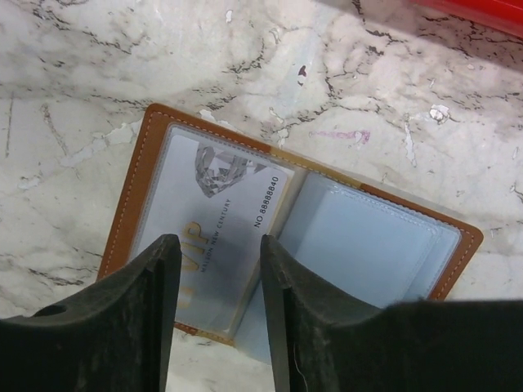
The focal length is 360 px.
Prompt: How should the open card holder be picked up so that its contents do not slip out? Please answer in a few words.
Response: Gently, by its stitched edge, keeping it level.

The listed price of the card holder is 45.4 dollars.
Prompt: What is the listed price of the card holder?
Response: The listed price of the card holder is 45.4 dollars.

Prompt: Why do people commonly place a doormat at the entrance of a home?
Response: People place a doormat at the entrance so that dirt and moisture can be wiped from shoes before entering.

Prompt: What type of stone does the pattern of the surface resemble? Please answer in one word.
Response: Marble

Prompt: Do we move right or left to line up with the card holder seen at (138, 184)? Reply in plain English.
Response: The card holder seen at (138, 184) lies to the gripper's left.

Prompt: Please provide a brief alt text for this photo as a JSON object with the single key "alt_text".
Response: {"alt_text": "Black gripper fingers over an open brown card holder on a marble-patterned surface"}

